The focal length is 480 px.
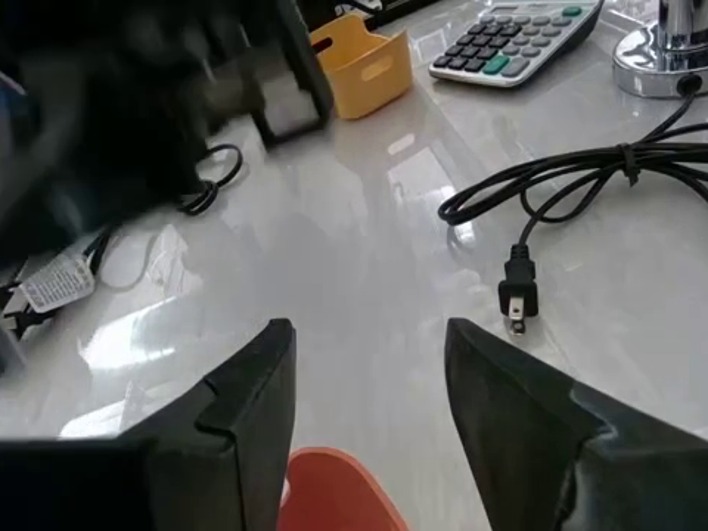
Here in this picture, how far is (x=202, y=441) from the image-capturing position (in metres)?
0.057

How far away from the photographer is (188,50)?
16.5cm

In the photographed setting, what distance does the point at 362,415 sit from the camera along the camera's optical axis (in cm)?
25.4

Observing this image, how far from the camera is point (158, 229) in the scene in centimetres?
48.9

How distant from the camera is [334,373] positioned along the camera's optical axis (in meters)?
0.279

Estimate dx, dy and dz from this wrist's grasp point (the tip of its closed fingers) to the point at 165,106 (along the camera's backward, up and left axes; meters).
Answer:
(-0.057, 0.074, 0.072)

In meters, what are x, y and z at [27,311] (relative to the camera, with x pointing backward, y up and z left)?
(-0.400, -0.040, 0.280)

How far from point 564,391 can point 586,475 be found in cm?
1.5

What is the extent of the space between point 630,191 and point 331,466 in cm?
24.5

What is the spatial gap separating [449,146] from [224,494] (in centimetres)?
38.5

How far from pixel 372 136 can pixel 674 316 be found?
0.306 m

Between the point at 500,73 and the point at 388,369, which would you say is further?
the point at 500,73

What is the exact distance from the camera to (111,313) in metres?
0.408

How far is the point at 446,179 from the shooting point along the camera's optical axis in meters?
0.374

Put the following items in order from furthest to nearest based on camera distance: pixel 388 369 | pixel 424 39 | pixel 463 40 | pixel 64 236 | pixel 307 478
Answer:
1. pixel 424 39
2. pixel 463 40
3. pixel 388 369
4. pixel 307 478
5. pixel 64 236

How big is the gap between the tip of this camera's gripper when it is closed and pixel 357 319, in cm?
19.4

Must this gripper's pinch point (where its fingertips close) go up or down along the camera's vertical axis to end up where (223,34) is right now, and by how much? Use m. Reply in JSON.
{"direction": "up", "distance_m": 0.099}

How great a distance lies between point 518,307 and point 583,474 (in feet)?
0.639

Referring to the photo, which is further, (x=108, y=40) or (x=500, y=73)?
(x=500, y=73)

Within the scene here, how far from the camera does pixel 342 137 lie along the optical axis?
48.5 centimetres

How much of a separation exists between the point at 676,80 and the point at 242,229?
347 mm

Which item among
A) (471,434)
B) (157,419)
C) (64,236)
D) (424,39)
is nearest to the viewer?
(157,419)

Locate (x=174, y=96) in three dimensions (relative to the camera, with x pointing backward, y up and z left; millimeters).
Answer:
(-167, 59, 63)

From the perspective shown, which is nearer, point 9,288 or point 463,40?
point 9,288

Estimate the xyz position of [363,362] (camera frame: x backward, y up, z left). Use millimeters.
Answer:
(-278, -55, -5)

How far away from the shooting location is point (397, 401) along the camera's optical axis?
0.828ft

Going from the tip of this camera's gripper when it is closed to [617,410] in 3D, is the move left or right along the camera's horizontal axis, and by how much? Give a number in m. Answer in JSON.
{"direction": "right", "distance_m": 0.031}
